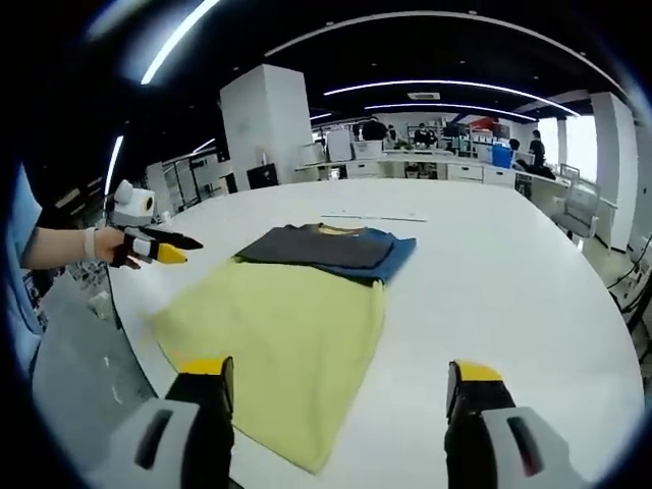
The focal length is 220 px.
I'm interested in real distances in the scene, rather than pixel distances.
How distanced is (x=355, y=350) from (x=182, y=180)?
691.8 cm

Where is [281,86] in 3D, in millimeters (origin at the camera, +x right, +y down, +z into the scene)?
(-807, -2546, 2288)

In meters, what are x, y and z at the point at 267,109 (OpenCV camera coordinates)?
(-0.933, -2.028, 2.250)

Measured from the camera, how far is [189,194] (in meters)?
5.089

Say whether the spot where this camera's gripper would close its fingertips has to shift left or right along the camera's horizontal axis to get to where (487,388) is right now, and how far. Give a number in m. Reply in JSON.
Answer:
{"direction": "right", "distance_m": 0.053}

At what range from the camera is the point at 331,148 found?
2355 millimetres

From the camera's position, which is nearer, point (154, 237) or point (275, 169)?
point (154, 237)

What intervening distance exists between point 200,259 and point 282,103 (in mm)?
2979

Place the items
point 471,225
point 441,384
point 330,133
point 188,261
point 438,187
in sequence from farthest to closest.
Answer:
1. point 330,133
2. point 438,187
3. point 188,261
4. point 471,225
5. point 441,384

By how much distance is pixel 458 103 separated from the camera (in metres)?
4.327

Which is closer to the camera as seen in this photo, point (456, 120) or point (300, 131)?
point (300, 131)

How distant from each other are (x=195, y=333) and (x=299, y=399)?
194mm

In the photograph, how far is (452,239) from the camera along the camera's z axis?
391 mm

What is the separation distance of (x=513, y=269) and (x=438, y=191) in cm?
56.8

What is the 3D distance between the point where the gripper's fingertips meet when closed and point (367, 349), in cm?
9.1

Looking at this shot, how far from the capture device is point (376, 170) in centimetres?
225.5

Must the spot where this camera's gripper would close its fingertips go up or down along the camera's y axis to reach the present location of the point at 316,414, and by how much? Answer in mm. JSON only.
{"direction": "down", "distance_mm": 77}

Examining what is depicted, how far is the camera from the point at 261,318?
0.886ft

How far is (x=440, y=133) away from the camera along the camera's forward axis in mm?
4675

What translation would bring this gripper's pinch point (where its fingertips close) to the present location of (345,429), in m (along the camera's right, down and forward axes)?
(-0.004, 0.083, 0.009)

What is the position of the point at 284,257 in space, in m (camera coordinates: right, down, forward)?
(-0.100, -0.006, 0.402)

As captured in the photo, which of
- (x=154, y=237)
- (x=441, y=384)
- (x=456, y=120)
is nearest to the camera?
(x=441, y=384)

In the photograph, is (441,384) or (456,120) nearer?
(441,384)

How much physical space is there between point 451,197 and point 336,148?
6.785ft

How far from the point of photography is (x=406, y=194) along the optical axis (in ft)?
2.419

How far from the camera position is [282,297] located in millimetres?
302

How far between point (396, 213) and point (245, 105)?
313.1 cm
